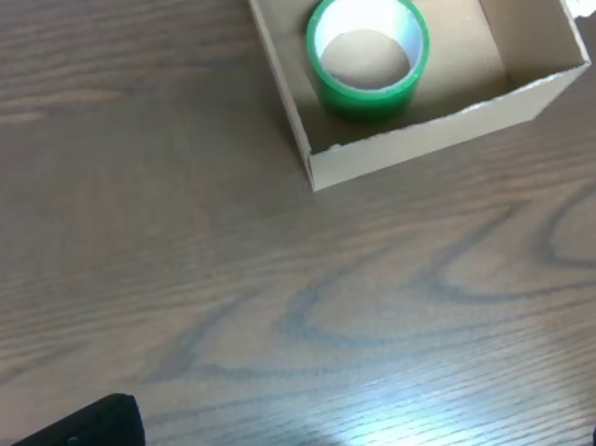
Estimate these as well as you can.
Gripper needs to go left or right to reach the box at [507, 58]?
right
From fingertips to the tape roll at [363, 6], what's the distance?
358 mm
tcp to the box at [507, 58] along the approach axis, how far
363 mm
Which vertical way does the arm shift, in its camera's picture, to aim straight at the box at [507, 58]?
up
